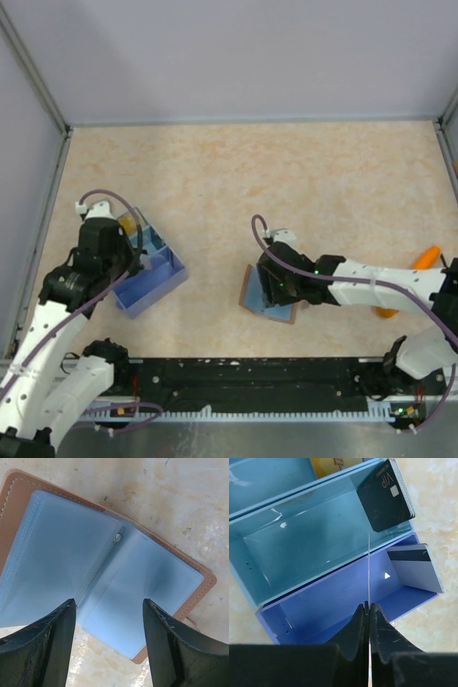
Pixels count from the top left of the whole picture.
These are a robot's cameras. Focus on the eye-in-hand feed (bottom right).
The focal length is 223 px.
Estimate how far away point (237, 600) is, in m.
0.256
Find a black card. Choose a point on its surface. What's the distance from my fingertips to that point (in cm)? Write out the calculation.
Where the fingertips would meet: at (369, 608), depth: about 14.9 cm
Black card: at (385, 496), depth: about 22.1 cm
Ahead = object depth - fingertip depth = 22.1 - 14.9 = 7.2 cm
Right of the fingertips: about 1.6 cm
Down from the fingertips: about -10.2 cm
Total distance = sqrt(ahead^2 + right^2 + down^2) = sqrt(7.2^2 + 1.6^2 + (-10.2)^2) = 12.6 cm
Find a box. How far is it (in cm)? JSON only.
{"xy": [302, 554], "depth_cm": 26.4}
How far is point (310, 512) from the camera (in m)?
0.261
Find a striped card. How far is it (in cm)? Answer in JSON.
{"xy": [418, 572], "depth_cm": 24.4}
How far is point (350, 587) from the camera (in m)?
0.284
